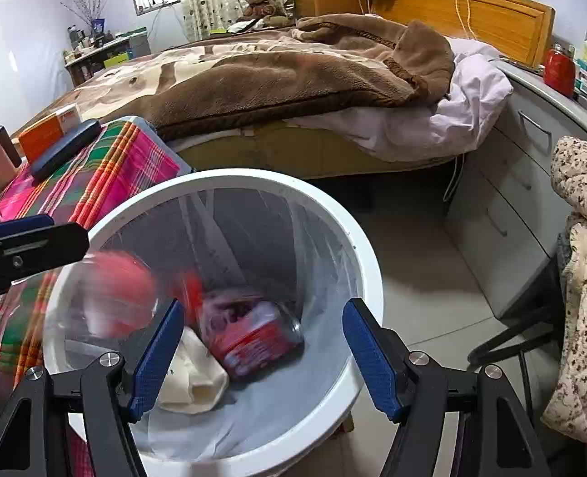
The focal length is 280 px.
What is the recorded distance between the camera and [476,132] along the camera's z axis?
1.532 feet

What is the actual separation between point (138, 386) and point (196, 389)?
0.161 metres

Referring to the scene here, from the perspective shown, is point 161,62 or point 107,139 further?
point 161,62

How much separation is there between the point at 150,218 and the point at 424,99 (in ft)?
1.861

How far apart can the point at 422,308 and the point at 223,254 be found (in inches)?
23.64

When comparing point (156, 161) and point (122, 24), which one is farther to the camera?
point (122, 24)

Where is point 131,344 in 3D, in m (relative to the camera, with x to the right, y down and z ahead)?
(-0.053, 0.036, 0.078)

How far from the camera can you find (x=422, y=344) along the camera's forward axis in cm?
61.5

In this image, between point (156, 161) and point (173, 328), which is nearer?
point (173, 328)

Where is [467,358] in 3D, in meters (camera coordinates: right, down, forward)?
(0.452, 0.302, 0.565)

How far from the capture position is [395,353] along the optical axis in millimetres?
82

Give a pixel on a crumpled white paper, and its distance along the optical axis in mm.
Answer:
[194, 381], 198 mm

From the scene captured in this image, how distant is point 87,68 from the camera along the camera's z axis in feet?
5.425

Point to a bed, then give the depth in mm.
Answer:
(267, 72), 554 mm

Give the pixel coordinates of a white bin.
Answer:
(367, 268)

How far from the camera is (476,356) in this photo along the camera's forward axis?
52.0 centimetres

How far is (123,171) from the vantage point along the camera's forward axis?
12.54 inches

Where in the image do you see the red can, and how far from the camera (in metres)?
(253, 336), 0.238 metres

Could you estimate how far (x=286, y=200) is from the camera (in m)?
0.230

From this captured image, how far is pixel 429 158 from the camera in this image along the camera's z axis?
0.593 metres

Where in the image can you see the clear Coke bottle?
[117,295]

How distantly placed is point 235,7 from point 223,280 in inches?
104.15
